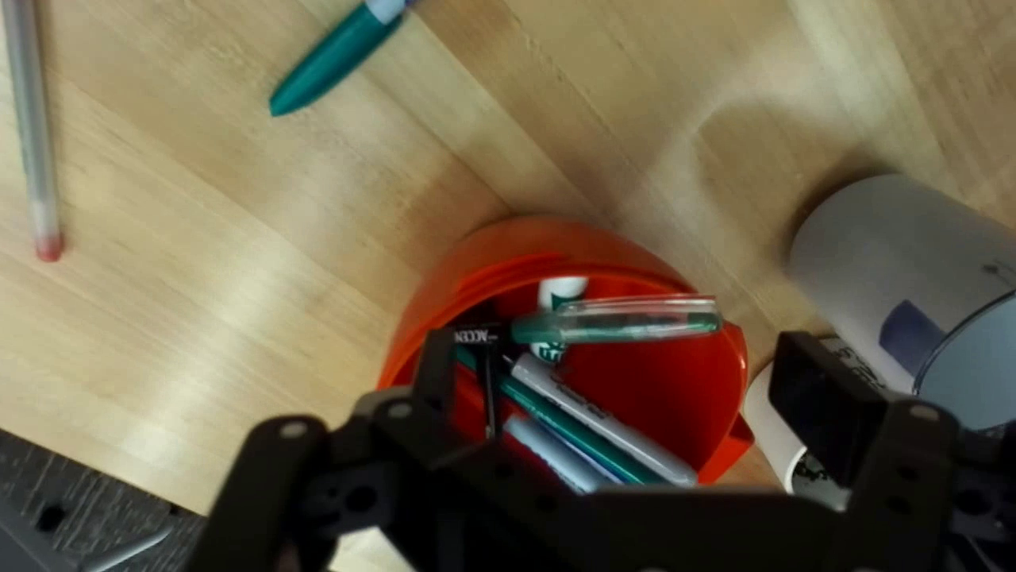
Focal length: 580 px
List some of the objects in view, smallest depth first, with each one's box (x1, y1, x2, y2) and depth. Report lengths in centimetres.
1. green transparent pen: [456, 296, 722, 345], 19.4 cm
2. teal marker: [270, 0, 414, 116], 20.1 cm
3. gray cup: [789, 175, 1016, 429], 21.0 cm
4. white glue stick: [530, 276, 588, 364], 21.4 cm
5. teal marker: [456, 346, 667, 484], 22.3 cm
6. clear red pen: [0, 0, 63, 261], 22.9 cm
7. white glue stick: [505, 354, 698, 487], 23.7 cm
8. orange cup: [378, 216, 753, 484], 23.7 cm
9. white mug: [742, 338, 889, 510], 32.0 cm

